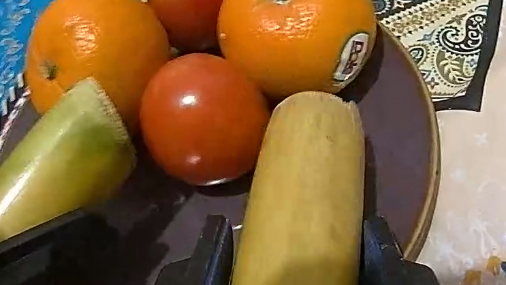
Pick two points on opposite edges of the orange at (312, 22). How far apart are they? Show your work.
Real size ≈ 6.0 cm
Opposite edges: (218, 32), (374, 16)
Size in the image = √((374 − 218)² + (32 − 16)²) = 157 px
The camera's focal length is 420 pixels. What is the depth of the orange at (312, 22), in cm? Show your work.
Depth = focal length × real size / size in the image = 420 × 6.0 / 157 = 16.1 cm
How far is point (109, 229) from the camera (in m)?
0.119
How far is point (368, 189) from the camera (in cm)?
14.3
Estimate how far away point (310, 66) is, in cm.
14.8
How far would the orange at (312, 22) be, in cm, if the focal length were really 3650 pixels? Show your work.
Depth = focal length × real size / size in the image = 3650 × 6.0 / 157 = 139.5 cm
